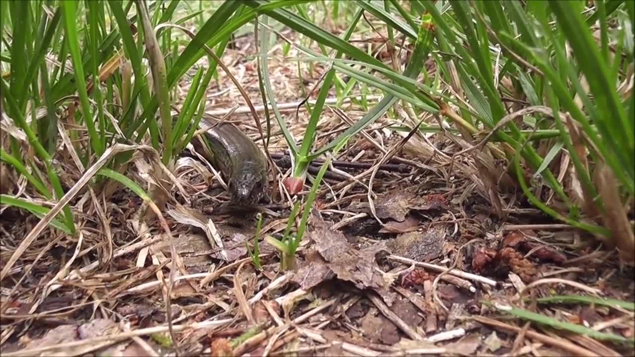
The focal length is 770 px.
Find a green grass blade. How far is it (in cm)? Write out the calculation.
Pixel: (125, 182)
Edge pixels: (101, 168), (151, 199)
Span in pixels = √((151 − 101)² + (199 − 168)²) = 59 px
Real span ≈ 2.1 cm
Distance = focal length × real span ÷ span in pixels = 770 × 2.1 ÷ 59 = 27.4 cm
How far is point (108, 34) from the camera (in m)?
0.306
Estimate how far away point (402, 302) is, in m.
0.264
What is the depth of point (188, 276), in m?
0.279
